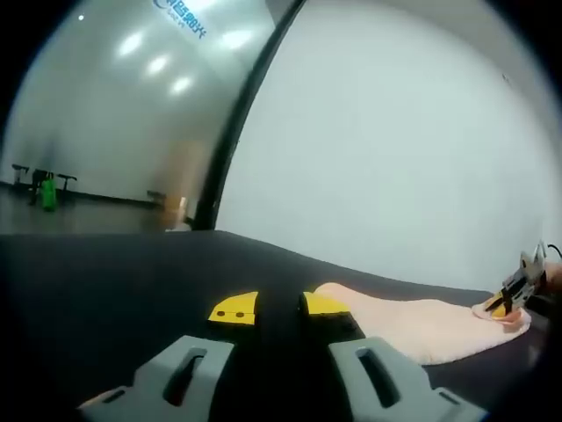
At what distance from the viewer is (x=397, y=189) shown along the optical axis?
0.51m

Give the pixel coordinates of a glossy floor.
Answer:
(80,216)

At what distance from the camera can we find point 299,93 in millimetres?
604

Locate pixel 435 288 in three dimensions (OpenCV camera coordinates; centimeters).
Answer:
(49.1, 25.2, 41.8)

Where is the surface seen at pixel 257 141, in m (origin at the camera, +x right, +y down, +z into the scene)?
(-0.096, -0.251, 0.627)

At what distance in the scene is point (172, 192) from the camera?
0.49m

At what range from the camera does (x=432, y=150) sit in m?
0.48

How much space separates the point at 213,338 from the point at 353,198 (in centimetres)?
54.6

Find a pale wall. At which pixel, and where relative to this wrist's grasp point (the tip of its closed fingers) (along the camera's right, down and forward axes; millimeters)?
[395, 131], offset (385, -327, 392)

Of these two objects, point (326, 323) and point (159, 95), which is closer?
point (326, 323)

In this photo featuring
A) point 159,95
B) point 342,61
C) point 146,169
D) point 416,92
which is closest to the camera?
point 159,95

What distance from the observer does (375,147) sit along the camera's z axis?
1.749ft

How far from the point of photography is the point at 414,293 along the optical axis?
0.36 m

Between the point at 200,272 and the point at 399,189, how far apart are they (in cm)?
57.9

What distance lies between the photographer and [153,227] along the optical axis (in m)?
0.44

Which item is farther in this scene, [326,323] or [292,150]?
[292,150]

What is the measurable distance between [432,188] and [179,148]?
2.657 ft

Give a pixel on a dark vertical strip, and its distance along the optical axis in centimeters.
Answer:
(236,131), 63.4 centimeters

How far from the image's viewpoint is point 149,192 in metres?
0.40

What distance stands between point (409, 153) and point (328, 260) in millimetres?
452
